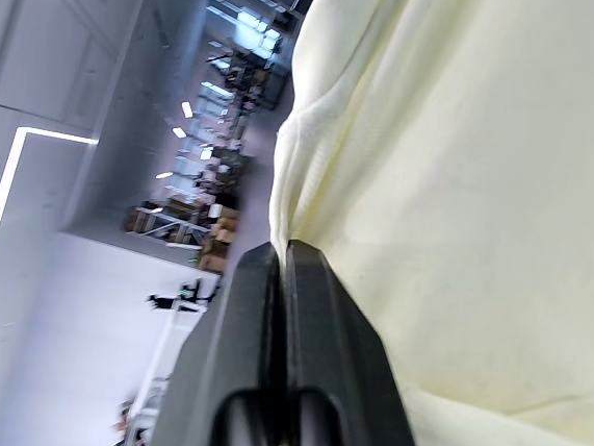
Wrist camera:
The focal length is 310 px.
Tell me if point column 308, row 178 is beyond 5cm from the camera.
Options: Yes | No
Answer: Yes
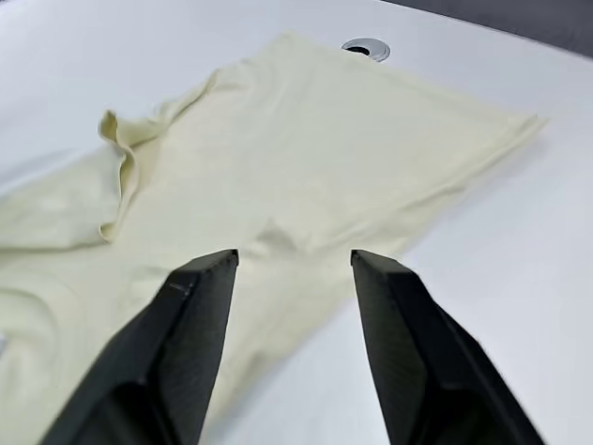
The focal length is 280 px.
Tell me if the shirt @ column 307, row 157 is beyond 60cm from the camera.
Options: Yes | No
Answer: No
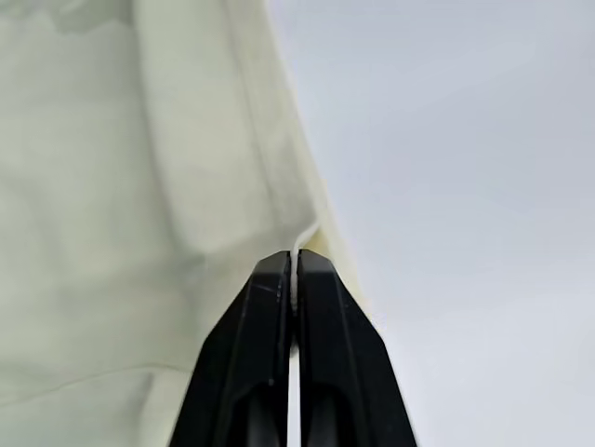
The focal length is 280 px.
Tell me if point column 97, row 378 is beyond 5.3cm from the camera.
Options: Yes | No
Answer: Yes
